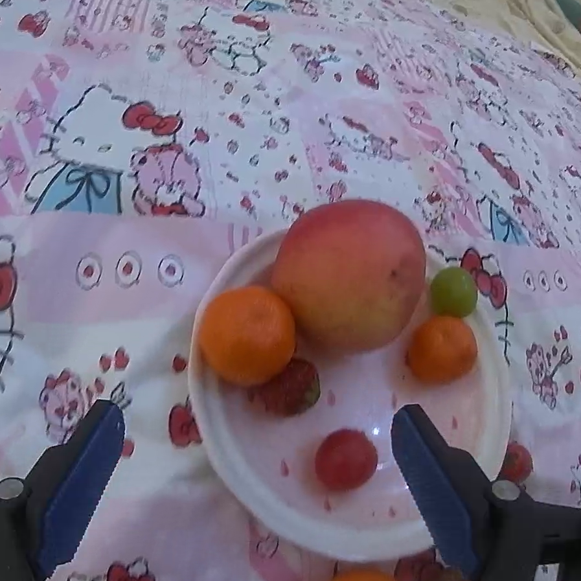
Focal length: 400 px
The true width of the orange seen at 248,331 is 4.3cm.
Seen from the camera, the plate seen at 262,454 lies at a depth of 18.9cm.
